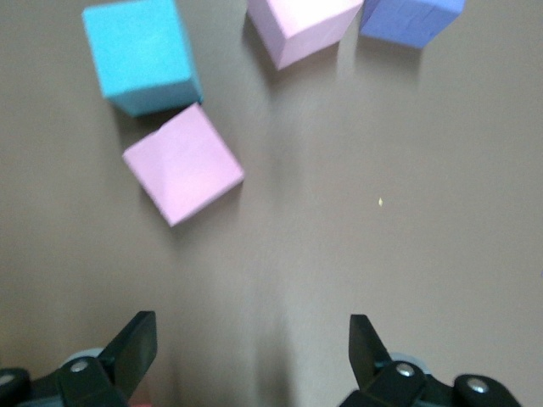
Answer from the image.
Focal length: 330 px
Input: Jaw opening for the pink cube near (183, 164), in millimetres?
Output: ~63 millimetres.
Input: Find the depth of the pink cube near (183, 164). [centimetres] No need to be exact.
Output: ~22 centimetres.
